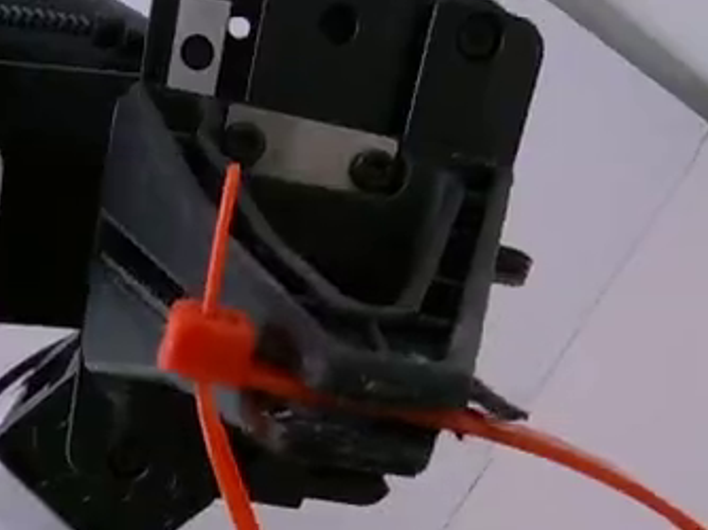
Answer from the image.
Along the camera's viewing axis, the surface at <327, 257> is 13.0 cm out.
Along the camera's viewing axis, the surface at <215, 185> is 10.9 cm out.
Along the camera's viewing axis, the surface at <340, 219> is 13.0 cm out.
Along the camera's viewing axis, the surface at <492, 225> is 12.5 cm out.
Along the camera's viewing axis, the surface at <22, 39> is 19.2 cm out.
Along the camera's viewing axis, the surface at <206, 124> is 12.7 cm out.
